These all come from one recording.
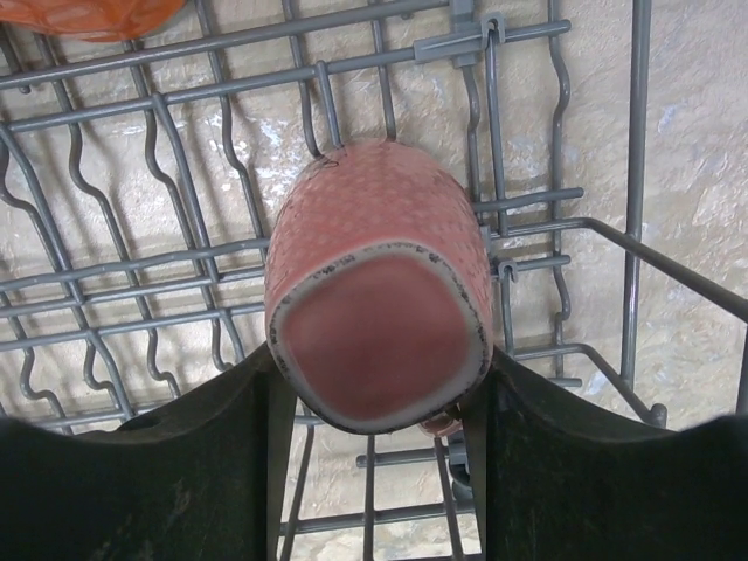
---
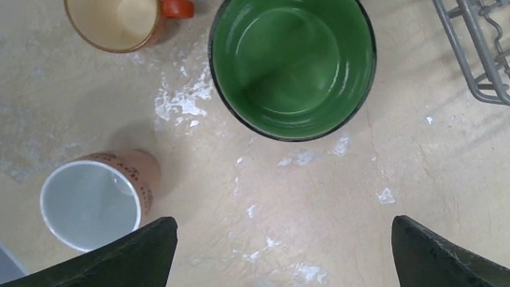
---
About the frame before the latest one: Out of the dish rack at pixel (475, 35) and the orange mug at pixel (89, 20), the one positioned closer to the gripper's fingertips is the dish rack.
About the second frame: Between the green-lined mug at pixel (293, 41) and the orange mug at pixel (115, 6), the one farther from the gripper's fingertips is the orange mug.
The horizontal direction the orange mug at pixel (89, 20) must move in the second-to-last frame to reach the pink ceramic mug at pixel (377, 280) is right.
